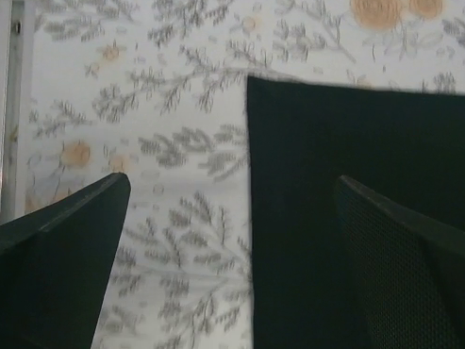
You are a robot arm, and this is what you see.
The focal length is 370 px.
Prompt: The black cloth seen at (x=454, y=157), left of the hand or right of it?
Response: right

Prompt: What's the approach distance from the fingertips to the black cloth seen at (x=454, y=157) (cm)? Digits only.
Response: 7.7

